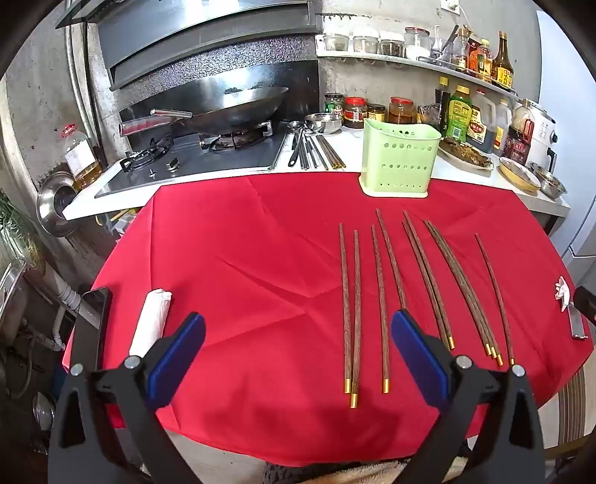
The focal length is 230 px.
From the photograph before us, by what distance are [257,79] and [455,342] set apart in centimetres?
93.7

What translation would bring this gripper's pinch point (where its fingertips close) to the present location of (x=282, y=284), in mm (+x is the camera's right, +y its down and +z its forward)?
(-19, 8, 165)

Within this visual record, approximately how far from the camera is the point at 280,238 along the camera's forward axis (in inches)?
13.91

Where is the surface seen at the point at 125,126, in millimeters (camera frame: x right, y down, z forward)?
(-395, -286, 358)

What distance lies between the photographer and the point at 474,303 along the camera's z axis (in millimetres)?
236

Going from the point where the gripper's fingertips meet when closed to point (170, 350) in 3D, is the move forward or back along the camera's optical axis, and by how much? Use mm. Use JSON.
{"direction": "back", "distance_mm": 57}

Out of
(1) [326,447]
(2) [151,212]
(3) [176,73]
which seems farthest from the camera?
(3) [176,73]

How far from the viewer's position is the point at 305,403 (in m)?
0.192

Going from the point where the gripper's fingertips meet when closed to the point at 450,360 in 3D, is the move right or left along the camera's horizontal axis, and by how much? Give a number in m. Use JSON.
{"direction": "right", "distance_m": 0.058}

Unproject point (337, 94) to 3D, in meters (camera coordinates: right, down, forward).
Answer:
(0.145, -0.569, 0.682)

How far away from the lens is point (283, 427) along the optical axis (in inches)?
6.90

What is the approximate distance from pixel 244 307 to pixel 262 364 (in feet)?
0.255

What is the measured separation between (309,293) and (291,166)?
354 millimetres

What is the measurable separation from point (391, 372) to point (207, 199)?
17.66 inches

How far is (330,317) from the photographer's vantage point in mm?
258

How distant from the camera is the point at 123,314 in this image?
0.269m

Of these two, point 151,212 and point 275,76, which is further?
point 275,76

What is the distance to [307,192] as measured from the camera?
436mm

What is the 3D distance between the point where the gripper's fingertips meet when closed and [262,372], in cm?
13.4

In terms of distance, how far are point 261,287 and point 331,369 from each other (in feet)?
0.450

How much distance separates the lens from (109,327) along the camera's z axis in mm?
251

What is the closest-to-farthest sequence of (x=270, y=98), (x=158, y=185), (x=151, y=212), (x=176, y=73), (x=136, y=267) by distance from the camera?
(x=136, y=267)
(x=151, y=212)
(x=270, y=98)
(x=158, y=185)
(x=176, y=73)

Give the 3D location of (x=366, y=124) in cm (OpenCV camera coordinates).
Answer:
(12.1, -22.3, 34.6)

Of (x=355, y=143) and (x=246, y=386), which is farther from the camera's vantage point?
(x=355, y=143)

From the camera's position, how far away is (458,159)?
49.6 cm

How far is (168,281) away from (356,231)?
0.301 m
